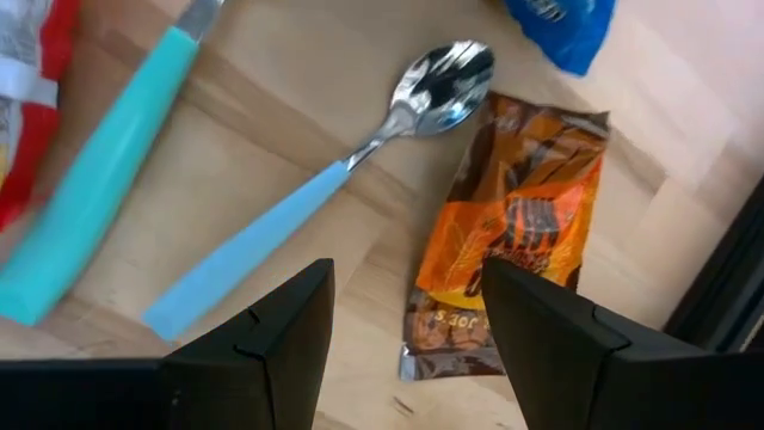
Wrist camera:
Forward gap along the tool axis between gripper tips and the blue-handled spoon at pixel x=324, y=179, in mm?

49 mm along the approach axis.

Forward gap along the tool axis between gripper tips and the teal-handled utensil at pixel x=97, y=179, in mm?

25 mm along the approach axis.

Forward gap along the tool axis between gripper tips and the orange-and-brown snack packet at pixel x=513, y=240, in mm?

43 mm along the approach axis.

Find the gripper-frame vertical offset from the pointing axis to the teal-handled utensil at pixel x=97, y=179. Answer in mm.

Shift 22 mm up.

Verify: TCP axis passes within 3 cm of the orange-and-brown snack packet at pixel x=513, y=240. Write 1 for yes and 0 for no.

0

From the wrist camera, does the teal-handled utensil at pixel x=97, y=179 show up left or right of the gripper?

left

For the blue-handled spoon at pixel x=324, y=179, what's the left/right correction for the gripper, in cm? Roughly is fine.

From here, 3 cm left.

